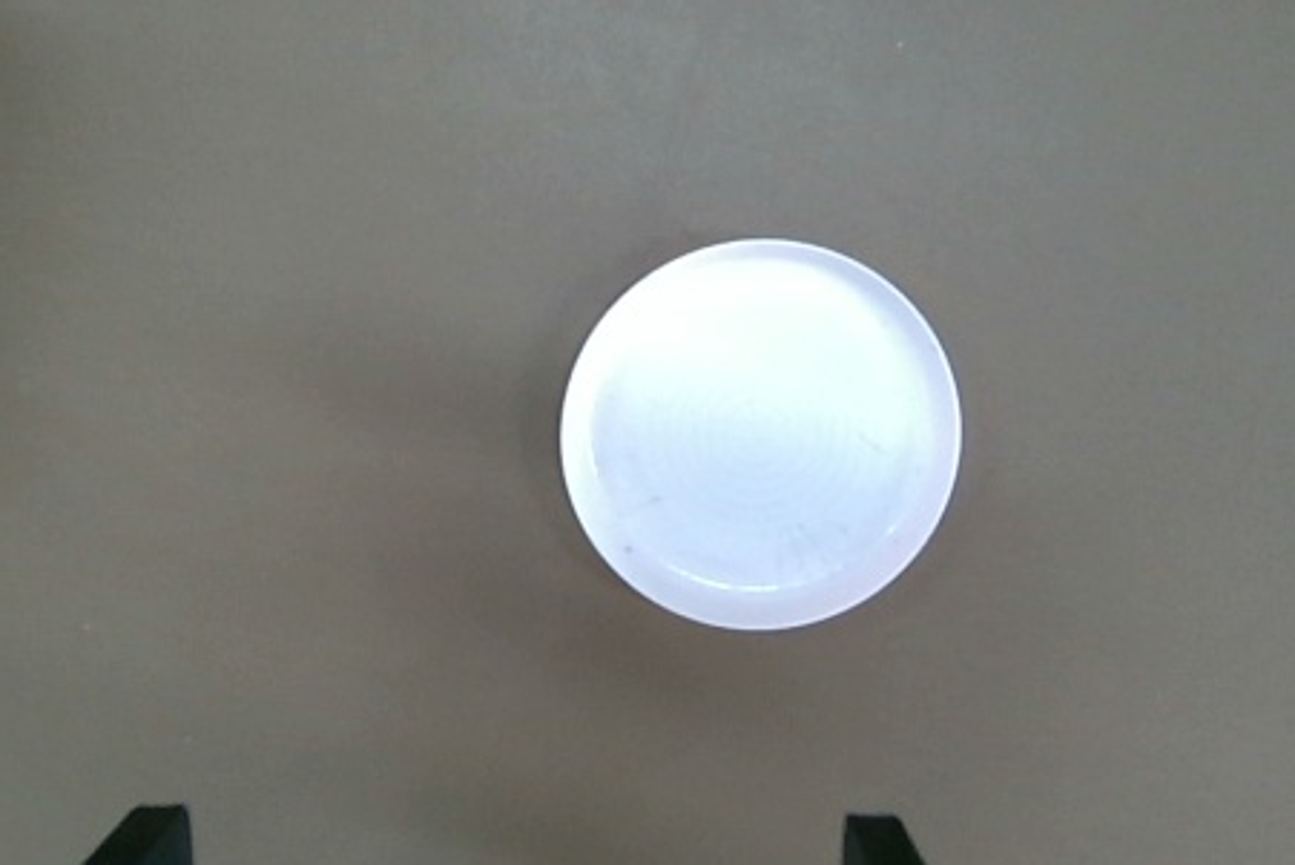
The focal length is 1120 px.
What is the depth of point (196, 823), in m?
0.592
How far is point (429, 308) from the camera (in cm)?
53.4
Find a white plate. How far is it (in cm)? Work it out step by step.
Location: (762, 395)
Endpoints: (620, 574), (900, 294)
Size in pixels = sqrt((900 - 620)^2 + (574 - 294)^2) = 396 px
Real size: about 18.7 cm
Depth = focal length * real size / size in pixels = 1120 * 18.7 / 396 = 52.9 cm
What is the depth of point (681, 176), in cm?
51.7
